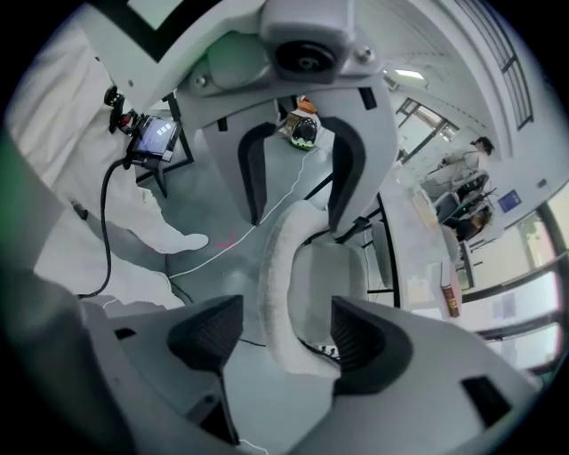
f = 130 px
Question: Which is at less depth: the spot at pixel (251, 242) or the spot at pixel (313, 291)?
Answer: the spot at pixel (313, 291)

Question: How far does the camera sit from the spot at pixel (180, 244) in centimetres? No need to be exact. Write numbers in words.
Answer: seventy centimetres

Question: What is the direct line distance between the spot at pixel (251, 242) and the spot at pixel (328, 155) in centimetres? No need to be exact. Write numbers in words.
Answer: one hundred sixty-one centimetres

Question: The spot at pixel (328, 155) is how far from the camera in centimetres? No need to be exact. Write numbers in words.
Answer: one hundred seventy-one centimetres

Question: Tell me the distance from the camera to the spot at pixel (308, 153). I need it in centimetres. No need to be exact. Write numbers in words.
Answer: one hundred sixty-one centimetres

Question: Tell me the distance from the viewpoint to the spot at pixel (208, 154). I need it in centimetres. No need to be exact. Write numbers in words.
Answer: one hundred thirteen centimetres

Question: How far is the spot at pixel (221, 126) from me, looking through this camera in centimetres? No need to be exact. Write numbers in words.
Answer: seven centimetres

